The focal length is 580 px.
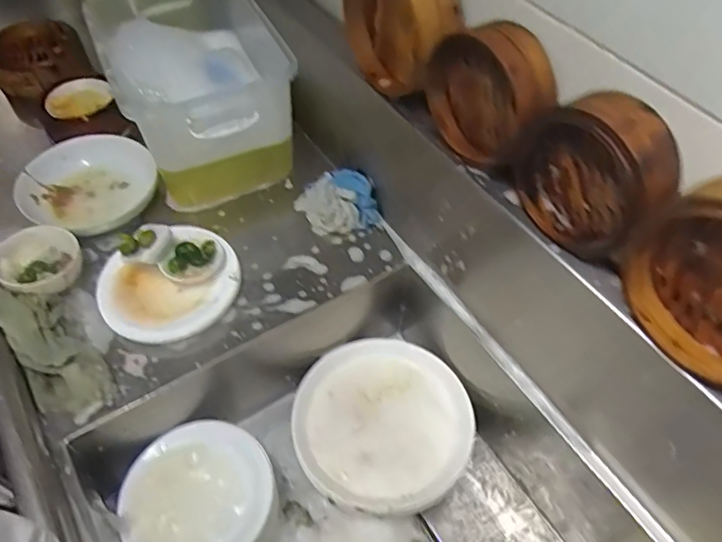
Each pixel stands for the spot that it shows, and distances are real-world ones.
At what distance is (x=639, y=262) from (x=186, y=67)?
0.837 metres

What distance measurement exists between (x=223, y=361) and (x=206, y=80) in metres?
0.581

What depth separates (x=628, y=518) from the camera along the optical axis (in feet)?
2.596

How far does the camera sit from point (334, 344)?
90.1cm

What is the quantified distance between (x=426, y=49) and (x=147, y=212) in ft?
1.667

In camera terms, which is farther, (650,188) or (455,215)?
(455,215)

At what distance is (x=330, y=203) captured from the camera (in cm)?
89.8

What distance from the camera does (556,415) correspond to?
726 millimetres

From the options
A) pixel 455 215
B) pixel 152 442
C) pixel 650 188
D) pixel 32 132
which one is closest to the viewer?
pixel 650 188

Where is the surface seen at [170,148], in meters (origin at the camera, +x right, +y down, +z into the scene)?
(-0.277, -0.179, 0.837)

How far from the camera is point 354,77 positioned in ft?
2.735

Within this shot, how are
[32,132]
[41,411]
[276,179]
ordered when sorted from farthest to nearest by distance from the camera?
[32,132] > [276,179] > [41,411]

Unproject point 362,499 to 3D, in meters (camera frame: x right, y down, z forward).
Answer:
(0.002, 0.305, 0.768)

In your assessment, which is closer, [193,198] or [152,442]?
[152,442]

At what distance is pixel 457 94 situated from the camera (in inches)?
26.58

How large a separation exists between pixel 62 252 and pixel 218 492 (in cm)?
40.5

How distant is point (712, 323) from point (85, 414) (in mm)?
687

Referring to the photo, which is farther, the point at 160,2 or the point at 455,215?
the point at 160,2

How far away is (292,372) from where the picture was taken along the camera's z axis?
89.5cm

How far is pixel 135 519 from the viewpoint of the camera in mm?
709

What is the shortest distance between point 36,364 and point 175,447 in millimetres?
206

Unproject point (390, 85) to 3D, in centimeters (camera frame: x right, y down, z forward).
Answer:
(3.9, -24.6, 76.6)

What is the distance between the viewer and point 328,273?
0.846 metres
